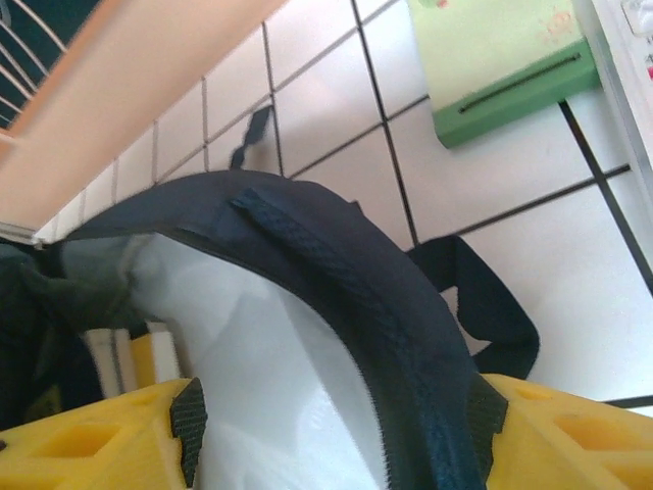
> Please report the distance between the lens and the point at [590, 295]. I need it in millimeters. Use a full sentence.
The distance between the lens and the point at [590, 295] is 186mm.
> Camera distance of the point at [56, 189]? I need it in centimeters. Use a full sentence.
Along the camera's viewing axis, the point at [56, 189] is 65.0cm out.
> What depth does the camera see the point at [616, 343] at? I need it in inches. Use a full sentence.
Relative to the camera, the point at [616, 343] sits at a depth of 6.9in.
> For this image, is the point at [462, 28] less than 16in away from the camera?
yes
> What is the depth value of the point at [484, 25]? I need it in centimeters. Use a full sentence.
From the lens, the point at [484, 25] is about 23.3cm away.
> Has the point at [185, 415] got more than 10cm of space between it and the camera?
no
